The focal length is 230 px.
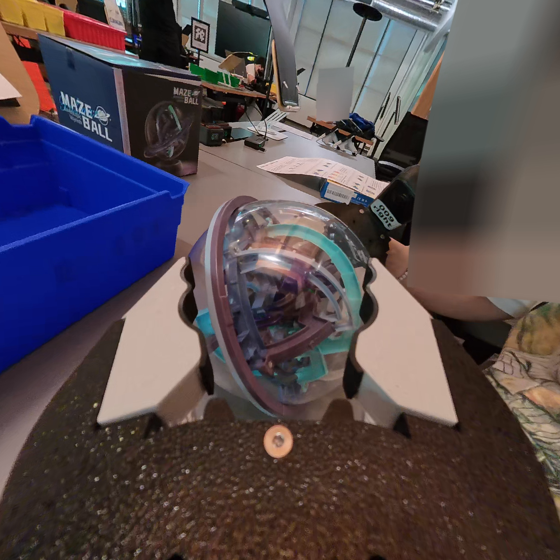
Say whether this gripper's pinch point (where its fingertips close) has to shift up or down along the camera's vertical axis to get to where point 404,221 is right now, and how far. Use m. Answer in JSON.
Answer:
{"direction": "up", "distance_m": 0.048}

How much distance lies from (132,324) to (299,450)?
7.0cm

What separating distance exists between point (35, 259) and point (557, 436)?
1.537ft

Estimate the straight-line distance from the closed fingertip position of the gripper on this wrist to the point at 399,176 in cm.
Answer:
15.1

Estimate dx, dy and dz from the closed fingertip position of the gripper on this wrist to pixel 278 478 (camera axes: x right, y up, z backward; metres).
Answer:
(0.000, -0.052, 0.108)

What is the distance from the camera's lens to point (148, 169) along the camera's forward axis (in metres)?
0.264

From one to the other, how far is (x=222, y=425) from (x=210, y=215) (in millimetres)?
417

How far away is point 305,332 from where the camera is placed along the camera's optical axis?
5.18 inches

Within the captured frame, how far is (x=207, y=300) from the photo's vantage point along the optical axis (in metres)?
0.121

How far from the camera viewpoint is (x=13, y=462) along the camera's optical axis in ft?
0.463

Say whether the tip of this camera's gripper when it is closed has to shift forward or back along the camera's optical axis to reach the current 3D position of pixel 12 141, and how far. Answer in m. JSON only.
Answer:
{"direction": "forward", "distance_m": 0.112}

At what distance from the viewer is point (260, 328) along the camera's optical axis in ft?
0.430

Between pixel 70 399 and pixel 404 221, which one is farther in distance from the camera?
pixel 404 221

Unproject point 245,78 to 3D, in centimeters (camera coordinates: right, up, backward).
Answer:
(-59.0, 340.2, -397.4)

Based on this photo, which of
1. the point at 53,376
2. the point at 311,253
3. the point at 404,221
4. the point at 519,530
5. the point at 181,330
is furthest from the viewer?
the point at 404,221

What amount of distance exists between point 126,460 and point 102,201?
1.166 ft

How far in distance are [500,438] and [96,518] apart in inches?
3.28

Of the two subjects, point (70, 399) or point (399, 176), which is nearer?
point (70, 399)

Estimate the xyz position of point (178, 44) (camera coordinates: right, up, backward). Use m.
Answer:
(-1.280, 2.969, -2.959)

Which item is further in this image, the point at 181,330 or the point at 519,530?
the point at 181,330

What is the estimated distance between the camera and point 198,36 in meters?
3.292

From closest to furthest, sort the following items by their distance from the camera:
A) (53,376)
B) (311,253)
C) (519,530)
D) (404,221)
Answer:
(519,530)
(311,253)
(53,376)
(404,221)

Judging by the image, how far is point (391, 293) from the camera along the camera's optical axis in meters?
0.101

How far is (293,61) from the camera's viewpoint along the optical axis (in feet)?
3.698

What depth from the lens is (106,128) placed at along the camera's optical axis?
376mm

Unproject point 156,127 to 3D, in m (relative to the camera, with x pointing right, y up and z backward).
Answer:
(-0.213, 0.264, -0.407)

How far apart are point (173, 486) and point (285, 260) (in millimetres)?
106
